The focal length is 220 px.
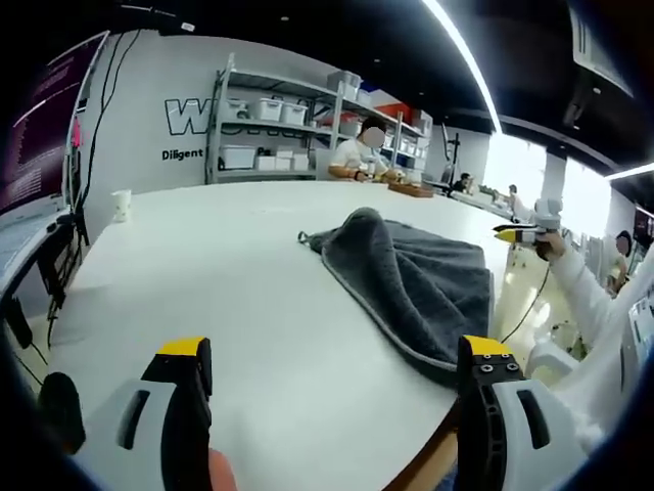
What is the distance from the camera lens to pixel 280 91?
235.3cm

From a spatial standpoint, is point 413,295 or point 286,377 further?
point 413,295

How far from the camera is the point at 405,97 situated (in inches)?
156.93

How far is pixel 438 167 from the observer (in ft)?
17.83

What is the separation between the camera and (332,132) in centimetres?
255.7

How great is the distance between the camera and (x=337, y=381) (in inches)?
6.44

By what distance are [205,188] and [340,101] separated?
2382 mm

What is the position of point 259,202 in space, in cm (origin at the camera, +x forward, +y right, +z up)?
(70.2, -24.7, 15.0)

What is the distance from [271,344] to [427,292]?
20.6 cm

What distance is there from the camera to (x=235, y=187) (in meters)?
0.92

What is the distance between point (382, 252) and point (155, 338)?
0.31 metres

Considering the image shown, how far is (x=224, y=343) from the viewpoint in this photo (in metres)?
0.18

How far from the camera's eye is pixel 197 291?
0.24m

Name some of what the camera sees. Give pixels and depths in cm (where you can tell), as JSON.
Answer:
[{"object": "monitor", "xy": [36, 133]}, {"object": "dark grey towel", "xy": [419, 276], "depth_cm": 28.7}, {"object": "white table", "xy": [235, 266], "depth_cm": 31.3}, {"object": "person", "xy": [358, 159], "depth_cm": 175.2}, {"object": "paper cup", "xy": [122, 205]}, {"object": "wooden tray", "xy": [416, 189], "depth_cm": 140.5}]

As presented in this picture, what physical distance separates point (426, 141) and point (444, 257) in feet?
17.51

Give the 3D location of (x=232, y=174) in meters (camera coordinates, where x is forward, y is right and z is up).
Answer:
(2.046, -1.052, 0.761)

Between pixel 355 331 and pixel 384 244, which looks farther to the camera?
pixel 384 244

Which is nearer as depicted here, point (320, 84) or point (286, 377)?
point (286, 377)
